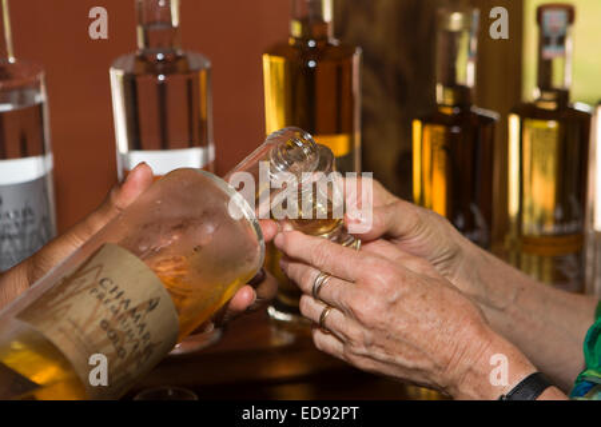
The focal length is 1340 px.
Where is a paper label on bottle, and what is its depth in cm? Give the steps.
Position in the image: (107, 320)
Opposite edges: (68, 274), (150, 368)
Size in pixels = sqrt((150 - 68)**2 + (368 - 274)**2) = 125 px
Real size ~ 8.0 cm
Depth = focal length * real size / size in pixels = 1340 * 8.0 / 125 = 85.8 cm
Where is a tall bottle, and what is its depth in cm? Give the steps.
Position in the image: (550, 164)
Opposite edges: (548, 282), (553, 4)
Size in pixels = sqrt((553 - 548)**2 + (282 - 4)**2) = 278 px
Real size ~ 27.2 cm
Depth = focal length * real size / size in pixels = 1340 * 27.2 / 278 = 131.1 cm
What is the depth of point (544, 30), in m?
1.269
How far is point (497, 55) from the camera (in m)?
1.496
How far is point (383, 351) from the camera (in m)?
1.032
